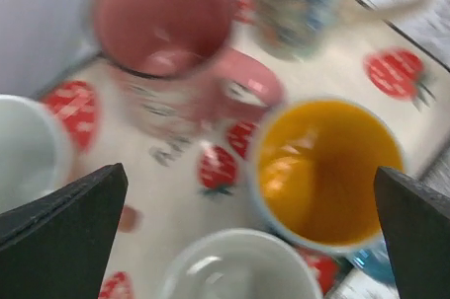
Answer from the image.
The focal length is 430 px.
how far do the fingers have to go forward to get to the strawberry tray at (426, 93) 7.0 in from the fingertips.
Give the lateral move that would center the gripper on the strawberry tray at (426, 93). Probably 6.0 in to the right.
